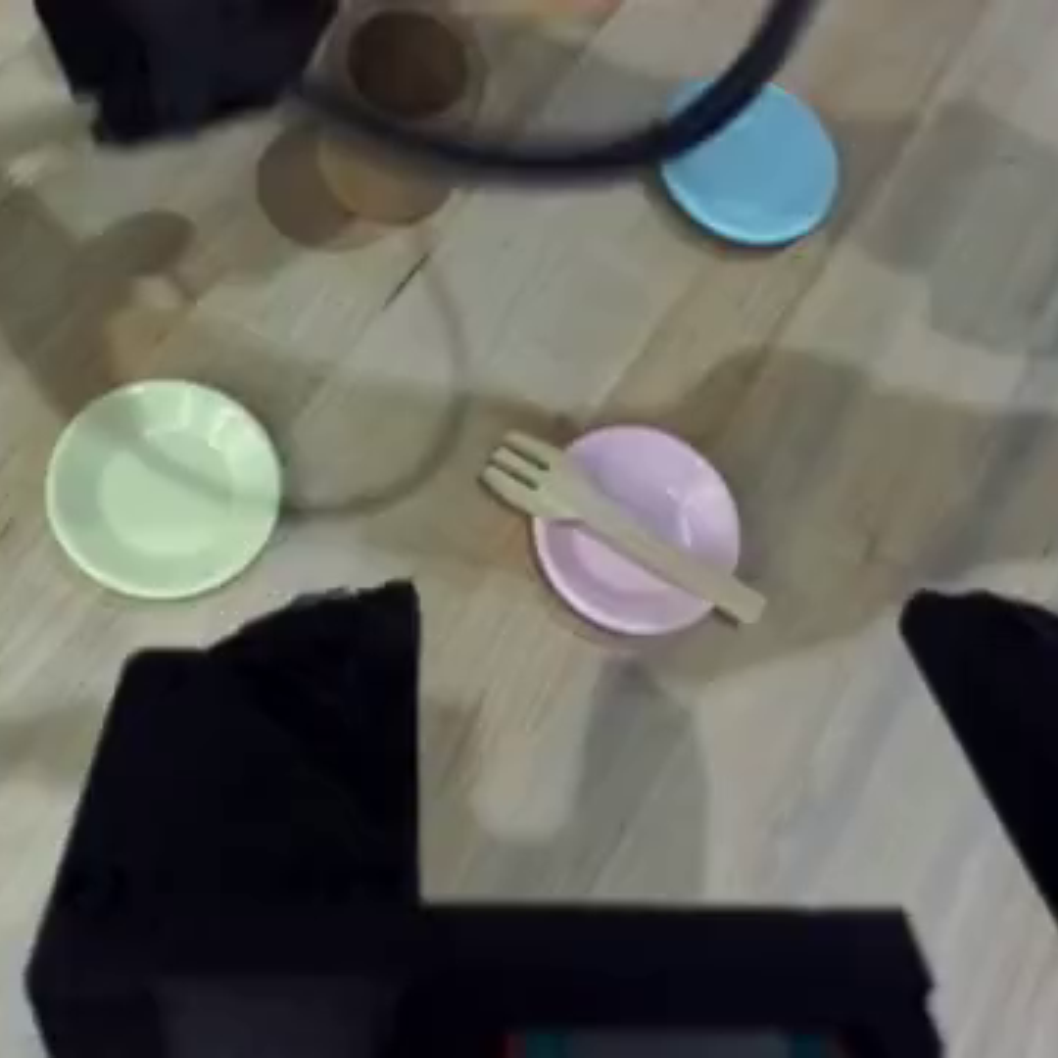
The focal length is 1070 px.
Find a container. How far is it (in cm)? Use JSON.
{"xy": [395, 72], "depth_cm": 40.0}
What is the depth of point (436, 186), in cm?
41.1
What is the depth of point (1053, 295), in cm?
46.8
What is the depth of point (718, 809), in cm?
38.5
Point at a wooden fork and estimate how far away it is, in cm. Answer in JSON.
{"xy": [624, 527], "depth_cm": 38.8}
